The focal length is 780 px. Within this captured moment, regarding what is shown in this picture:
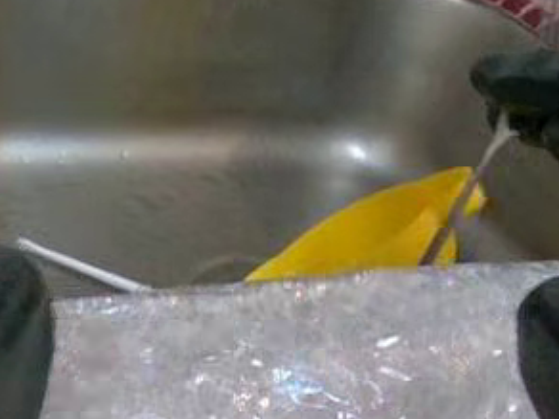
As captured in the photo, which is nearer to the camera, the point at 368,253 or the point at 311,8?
the point at 368,253

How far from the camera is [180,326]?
0.405 ft

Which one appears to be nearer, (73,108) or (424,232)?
(424,232)

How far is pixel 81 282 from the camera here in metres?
0.41

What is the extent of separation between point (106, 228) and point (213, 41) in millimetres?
135

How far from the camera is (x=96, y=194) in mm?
464

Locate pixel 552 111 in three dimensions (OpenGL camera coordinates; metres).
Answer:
(0.104, 0.037, -0.305)

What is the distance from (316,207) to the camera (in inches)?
21.02

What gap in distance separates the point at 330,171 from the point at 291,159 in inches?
1.20

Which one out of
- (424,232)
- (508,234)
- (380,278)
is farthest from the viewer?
(508,234)

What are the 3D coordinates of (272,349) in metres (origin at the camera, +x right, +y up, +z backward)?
(-0.001, -0.023, -0.126)

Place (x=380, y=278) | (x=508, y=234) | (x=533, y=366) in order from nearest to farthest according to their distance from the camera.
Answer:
(x=533, y=366) → (x=380, y=278) → (x=508, y=234)

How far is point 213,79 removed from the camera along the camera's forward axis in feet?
1.66

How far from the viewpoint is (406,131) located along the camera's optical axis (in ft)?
1.91

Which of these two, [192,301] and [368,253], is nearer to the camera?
[192,301]

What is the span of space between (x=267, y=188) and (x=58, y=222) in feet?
0.50

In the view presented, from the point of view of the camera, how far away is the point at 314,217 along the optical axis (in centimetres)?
52.6

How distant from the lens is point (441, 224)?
0.39 metres

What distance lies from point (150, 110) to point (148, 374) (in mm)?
392

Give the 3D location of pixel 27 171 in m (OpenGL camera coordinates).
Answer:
(-0.148, 0.022, -0.451)

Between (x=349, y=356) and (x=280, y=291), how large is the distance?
16 millimetres

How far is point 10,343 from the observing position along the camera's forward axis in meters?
0.08

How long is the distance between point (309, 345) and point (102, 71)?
0.37 m
